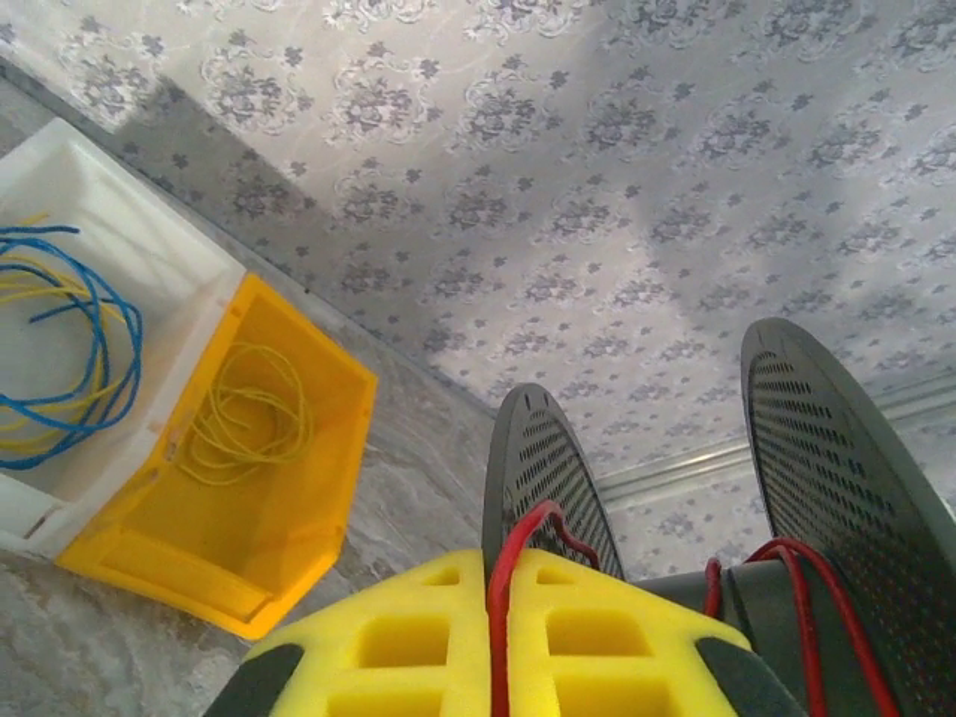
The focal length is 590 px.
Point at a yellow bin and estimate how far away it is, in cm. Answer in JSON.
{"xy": [230, 553], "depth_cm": 36.9}
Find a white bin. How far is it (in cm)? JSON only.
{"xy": [157, 260], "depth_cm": 35.3}
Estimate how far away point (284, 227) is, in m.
0.49
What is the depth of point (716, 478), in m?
0.83
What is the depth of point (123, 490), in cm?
27.2
